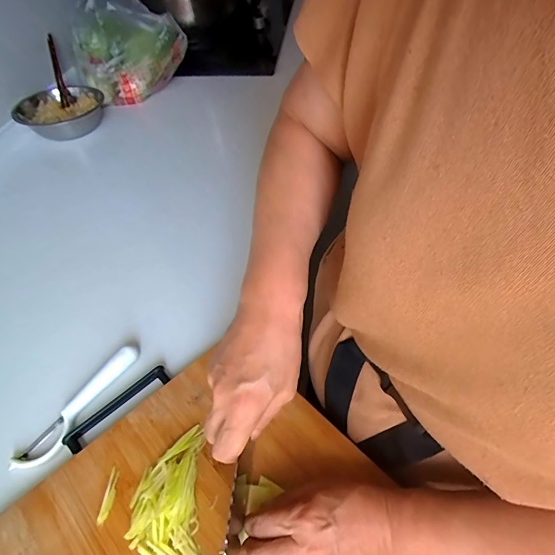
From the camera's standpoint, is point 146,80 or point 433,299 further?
point 146,80

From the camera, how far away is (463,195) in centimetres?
16.6

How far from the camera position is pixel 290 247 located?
29.5 cm

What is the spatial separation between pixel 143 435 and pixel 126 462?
0.091ft

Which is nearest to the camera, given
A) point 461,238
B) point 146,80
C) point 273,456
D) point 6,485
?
point 461,238

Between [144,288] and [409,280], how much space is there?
3.412 ft

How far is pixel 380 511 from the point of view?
0.894ft

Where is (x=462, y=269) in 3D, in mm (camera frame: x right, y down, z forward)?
(94, -4, 179)

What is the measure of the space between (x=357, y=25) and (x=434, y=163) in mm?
97

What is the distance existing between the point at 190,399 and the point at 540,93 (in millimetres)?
386

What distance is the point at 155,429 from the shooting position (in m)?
0.381

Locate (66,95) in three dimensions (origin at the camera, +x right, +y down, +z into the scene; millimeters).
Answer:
(-474, -408, 882)

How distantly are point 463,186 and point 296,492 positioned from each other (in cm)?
27.6

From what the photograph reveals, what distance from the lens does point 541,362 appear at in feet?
0.528

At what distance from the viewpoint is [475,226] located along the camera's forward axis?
167 mm

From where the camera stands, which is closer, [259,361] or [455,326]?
[455,326]

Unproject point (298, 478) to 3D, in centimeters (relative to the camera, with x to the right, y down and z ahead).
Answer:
(2.1, 19.1, 33.5)

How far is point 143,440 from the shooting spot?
1.230 feet

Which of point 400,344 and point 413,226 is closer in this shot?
point 413,226

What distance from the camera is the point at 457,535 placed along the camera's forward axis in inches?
9.46

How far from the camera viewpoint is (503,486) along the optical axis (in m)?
0.218

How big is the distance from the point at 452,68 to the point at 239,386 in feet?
0.724

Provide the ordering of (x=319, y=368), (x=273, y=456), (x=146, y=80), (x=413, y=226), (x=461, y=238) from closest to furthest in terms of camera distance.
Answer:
(x=461, y=238), (x=413, y=226), (x=273, y=456), (x=319, y=368), (x=146, y=80)
